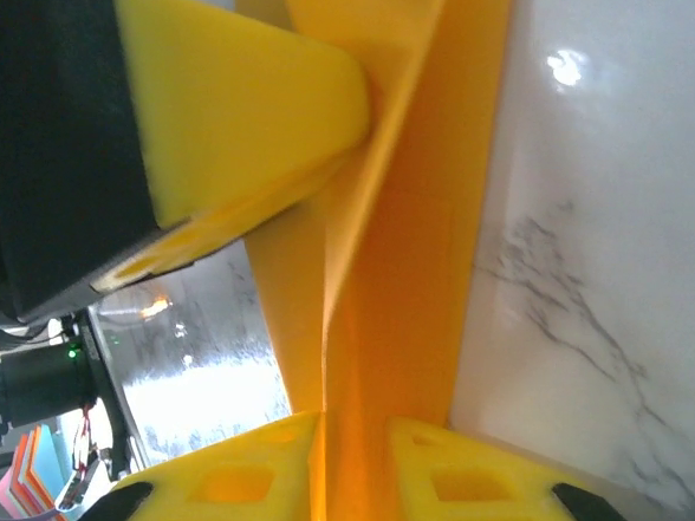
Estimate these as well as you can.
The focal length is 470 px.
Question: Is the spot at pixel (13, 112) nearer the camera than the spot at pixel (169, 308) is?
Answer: yep

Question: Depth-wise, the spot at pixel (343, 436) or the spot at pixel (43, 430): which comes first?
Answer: the spot at pixel (343, 436)

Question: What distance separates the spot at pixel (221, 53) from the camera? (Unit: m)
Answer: 0.068 m

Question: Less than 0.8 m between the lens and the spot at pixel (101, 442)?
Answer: yep

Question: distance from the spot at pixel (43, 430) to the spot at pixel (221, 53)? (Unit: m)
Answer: 0.986 m

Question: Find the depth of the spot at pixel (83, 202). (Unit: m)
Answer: 0.070 m

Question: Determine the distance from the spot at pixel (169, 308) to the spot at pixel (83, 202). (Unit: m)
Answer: 0.162 m

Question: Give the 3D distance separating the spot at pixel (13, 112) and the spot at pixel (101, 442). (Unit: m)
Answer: 0.392 m

